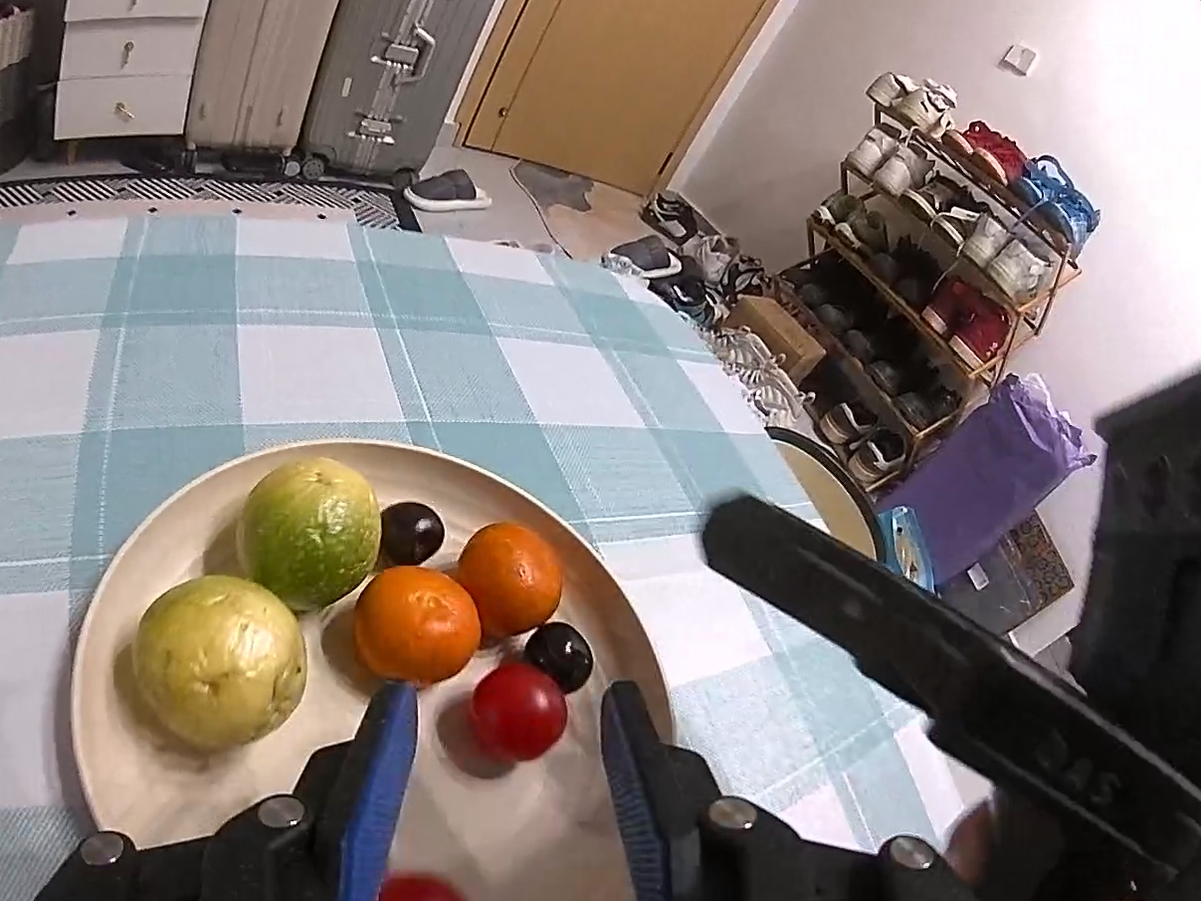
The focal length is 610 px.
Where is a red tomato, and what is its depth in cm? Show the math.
Position in the image: (518, 706)
Opposite edges: (518, 662), (518, 759)
Apparent span = 759 - 662 = 97 px
Physical span ≈ 3.6 cm
Depth = focal length × physical span / apparent span = 610 × 3.6 / 97 = 22.6 cm
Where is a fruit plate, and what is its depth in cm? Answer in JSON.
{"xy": [524, 836], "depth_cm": 21.3}
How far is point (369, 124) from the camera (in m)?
1.423
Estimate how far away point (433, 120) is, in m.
1.474
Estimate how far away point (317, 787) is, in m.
0.092
